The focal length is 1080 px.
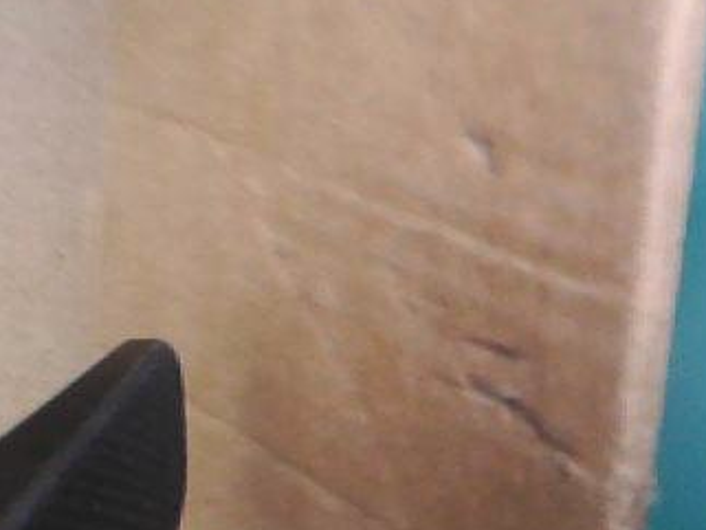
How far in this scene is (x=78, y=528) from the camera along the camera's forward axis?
0.10 meters

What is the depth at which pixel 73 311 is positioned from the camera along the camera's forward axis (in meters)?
0.23

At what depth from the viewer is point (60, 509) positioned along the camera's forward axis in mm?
94

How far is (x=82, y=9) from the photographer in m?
0.21

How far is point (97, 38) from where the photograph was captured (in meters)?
0.21
